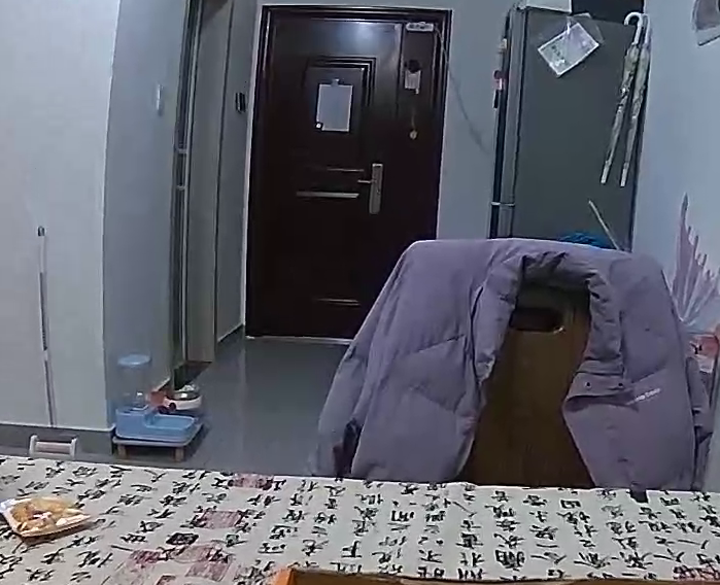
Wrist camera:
Operator: How far away does the spot at pixel column 247, row 263 sit from the point where this was shot?
Options: 2.71 m | 4.75 m | 1.55 m | 8.32 m
Robot: 4.75 m
Operator: For this image, determine the depth of the spot at pixel column 319, row 50.
Options: 3.26 m | 6.46 m | 4.59 m | 2.31 m
Robot: 4.59 m
Operator: How far is the spot at pixel column 29, row 419 from me, looking through this camera?
Options: 5.94 m | 2.71 m
Robot: 2.71 m
Operator: Which one is closer to the lens, the spot at pixel column 491, row 39 or the spot at pixel column 621, row 423, in this image?
Options: the spot at pixel column 621, row 423 | the spot at pixel column 491, row 39
Robot: the spot at pixel column 621, row 423
